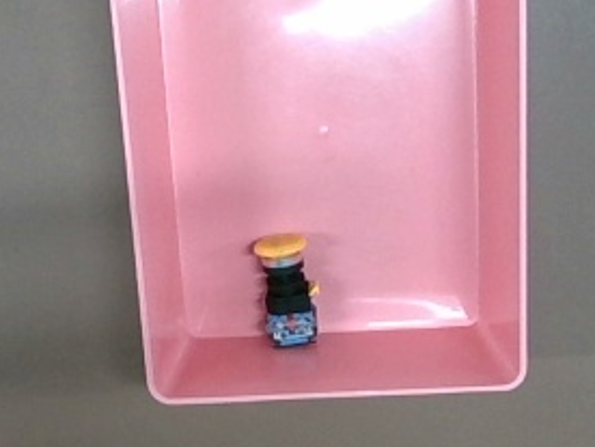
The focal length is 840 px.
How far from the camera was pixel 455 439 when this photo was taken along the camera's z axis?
0.645 m

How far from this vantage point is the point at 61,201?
61.4 cm

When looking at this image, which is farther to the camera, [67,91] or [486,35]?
[67,91]

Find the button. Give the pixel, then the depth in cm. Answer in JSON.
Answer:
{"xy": [285, 290], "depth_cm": 59.2}

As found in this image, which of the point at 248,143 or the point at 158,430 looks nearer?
the point at 248,143

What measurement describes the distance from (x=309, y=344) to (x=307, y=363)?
32mm

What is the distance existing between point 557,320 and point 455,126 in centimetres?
16.4

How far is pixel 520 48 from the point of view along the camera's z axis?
492 mm

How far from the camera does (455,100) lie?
591mm

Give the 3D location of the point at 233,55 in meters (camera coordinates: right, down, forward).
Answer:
(-0.045, -0.118, 0.590)

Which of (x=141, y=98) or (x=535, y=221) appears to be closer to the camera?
(x=141, y=98)

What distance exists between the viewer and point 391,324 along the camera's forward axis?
62.7 centimetres

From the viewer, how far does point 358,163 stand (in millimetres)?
602

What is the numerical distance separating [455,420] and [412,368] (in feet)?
0.342

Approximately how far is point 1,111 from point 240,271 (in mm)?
210

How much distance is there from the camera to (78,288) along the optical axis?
2.058 ft

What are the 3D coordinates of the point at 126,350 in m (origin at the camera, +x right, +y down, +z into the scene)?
(-0.132, 0.098, 0.636)

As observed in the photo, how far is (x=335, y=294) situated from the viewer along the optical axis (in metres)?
0.623
